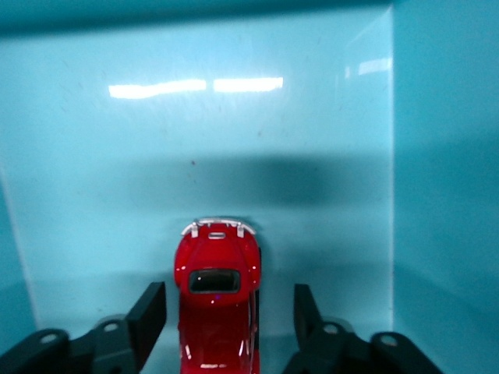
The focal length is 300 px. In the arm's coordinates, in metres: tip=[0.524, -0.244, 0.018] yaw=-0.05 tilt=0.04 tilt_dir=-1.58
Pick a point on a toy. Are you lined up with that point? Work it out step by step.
Toy: pixel (216, 299)
Where the gripper would land: (231, 297)
Gap right in the picture ~ -0.006 m
Gap up in the picture ~ 0.013 m
Picture right, in the arm's axes = (cos(yaw), sin(yaw)) = (cos(-0.05), sin(-0.05)) = (0.999, -0.050)
Picture up, in the arm's axes = (-sin(yaw), cos(yaw)) = (0.050, 0.999)
Move = gap right * picture right + gap up * picture up = -0.006 * (0.999, -0.050) + 0.013 * (0.050, 0.999) = (-0.005, 0.013) m
New position = tip + move = (0.524, -0.244) + (-0.005, 0.013) = (0.519, -0.231) m
Distance to move = sqrt((-0.005)**2 + 0.013**2) = 0.014 m
Lined up (within 0.02 m)? 0.014 < 0.02, so yes
